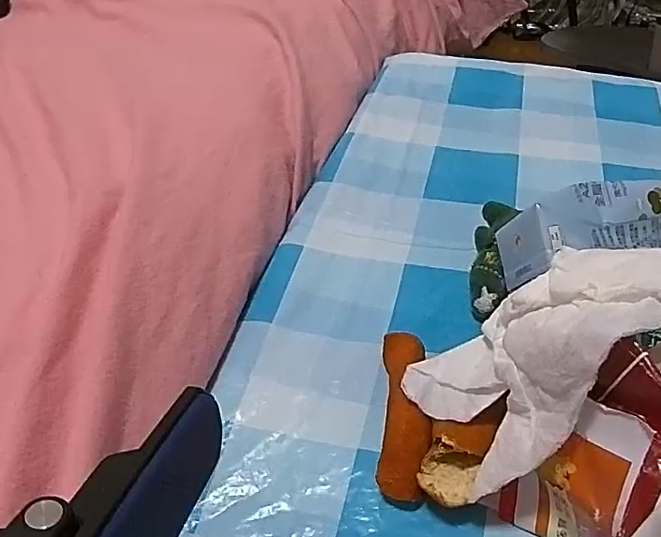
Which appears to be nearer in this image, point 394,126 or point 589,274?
point 589,274

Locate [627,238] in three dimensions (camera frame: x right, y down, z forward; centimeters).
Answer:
(13.3, -1.3, 23.7)

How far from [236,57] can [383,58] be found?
5.74 inches

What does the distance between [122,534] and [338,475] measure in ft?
0.527

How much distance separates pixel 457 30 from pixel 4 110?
511mm

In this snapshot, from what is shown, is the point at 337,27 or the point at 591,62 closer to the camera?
the point at 337,27

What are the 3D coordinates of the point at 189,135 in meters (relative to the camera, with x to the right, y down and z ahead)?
(-0.085, -0.076, 0.330)

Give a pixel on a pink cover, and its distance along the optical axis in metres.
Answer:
[17,201], 0.328 metres

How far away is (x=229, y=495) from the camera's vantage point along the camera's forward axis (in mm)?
226

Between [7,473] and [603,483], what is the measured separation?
0.686ft

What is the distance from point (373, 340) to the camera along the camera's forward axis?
274 mm

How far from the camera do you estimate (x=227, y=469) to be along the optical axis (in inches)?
9.24

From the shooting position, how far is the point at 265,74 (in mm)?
384

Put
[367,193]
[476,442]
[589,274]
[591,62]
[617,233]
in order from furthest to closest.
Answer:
[591,62] > [367,193] > [617,233] > [476,442] > [589,274]

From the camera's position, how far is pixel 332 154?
1.235 ft

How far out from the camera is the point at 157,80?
38.6cm

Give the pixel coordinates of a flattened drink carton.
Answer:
(653, 223)

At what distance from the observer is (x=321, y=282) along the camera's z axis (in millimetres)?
302

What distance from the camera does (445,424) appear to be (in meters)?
0.215
